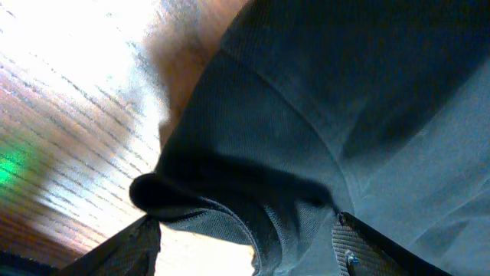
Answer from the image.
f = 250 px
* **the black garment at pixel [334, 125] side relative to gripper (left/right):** Right
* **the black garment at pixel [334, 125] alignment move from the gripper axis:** 3.8 centimetres right, then 3.0 centimetres up
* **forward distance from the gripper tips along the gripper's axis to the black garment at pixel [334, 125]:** 2.7 centimetres
